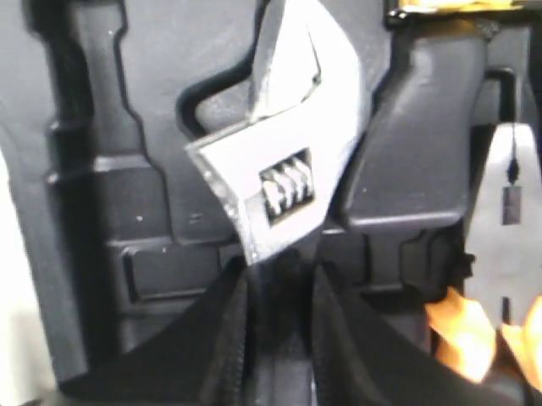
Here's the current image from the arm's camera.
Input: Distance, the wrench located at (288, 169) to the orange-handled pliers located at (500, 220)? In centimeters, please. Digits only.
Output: 6.4
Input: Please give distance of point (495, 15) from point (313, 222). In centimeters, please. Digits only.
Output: 6.9
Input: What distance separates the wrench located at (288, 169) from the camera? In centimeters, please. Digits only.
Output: 9.7
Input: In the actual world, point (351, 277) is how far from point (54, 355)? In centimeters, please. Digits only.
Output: 8.7
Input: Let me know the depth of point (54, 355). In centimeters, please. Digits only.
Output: 11.6
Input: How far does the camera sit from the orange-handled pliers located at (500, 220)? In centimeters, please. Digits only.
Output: 11.7
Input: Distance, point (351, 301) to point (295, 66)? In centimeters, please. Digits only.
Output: 5.3
